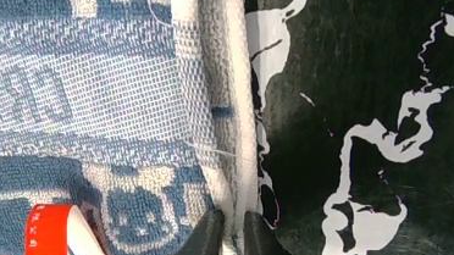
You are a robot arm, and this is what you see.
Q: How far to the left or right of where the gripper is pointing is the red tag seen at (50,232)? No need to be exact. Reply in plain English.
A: For the red tag seen at (50,232): 2 inches to the left.
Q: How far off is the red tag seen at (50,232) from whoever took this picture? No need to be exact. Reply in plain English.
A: 6 inches.
